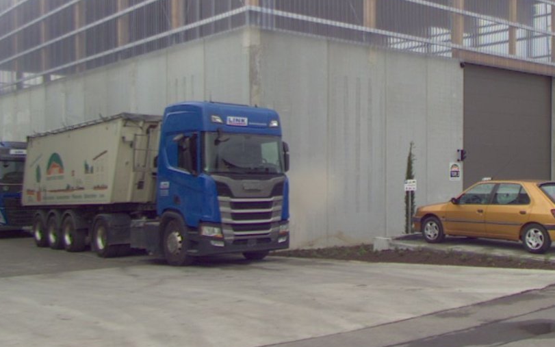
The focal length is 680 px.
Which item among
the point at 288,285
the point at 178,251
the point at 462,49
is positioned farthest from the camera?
the point at 462,49

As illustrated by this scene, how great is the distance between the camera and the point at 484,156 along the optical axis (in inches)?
978

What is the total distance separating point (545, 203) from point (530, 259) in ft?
4.45

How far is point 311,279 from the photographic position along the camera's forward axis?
36.3ft

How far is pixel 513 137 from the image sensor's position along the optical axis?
25.9m

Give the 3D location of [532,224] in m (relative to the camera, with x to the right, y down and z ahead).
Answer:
(4.93, 0.96, 12.74)

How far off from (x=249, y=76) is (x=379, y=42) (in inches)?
196

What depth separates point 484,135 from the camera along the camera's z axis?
2480 cm

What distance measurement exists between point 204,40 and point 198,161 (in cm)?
638

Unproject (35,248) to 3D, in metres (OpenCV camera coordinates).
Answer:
(-7.41, 2.22, 21.66)

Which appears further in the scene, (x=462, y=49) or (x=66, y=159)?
(x=462, y=49)

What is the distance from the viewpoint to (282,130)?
16094 millimetres

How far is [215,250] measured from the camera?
14649 mm

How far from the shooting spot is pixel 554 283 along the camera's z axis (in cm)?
913

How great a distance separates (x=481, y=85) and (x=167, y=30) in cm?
1142

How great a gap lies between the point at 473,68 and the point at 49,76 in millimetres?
18865

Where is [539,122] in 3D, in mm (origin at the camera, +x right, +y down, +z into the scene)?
(10705, -1988, 26905)

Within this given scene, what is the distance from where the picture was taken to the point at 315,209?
19.6m

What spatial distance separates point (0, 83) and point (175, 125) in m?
24.4

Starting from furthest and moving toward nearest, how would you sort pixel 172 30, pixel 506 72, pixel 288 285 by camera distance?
pixel 506 72, pixel 172 30, pixel 288 285

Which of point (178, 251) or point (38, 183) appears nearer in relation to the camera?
point (178, 251)

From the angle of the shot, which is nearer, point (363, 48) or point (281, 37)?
point (281, 37)

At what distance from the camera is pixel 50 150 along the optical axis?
21766 millimetres
